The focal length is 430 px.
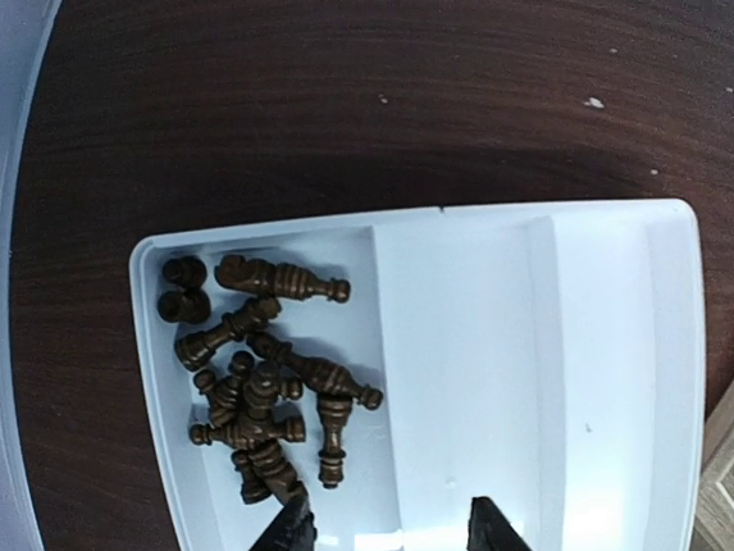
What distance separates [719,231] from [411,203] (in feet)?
0.68

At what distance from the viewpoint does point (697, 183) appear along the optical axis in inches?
8.58

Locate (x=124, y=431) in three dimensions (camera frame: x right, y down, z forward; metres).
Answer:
(-0.137, 0.086, 0.207)

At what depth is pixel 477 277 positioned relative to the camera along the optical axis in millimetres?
209

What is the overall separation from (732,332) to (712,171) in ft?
0.36

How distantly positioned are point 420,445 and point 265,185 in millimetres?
154

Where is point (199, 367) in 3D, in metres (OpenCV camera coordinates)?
(-0.081, 0.043, 0.194)

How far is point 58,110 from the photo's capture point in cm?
21.8

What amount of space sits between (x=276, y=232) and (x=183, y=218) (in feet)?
0.25

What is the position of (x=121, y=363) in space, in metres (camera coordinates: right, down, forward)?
(-0.136, 0.047, 0.209)

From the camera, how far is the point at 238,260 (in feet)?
0.64

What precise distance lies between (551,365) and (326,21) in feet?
0.75

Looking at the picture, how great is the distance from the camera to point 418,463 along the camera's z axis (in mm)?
204

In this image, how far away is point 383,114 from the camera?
0.714 ft

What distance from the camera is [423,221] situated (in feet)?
0.58

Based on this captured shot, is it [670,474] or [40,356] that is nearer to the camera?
[670,474]

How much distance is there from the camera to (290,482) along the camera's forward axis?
0.19 meters

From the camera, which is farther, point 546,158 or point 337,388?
point 546,158

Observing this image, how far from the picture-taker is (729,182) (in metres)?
0.22

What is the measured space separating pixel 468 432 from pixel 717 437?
0.17 meters
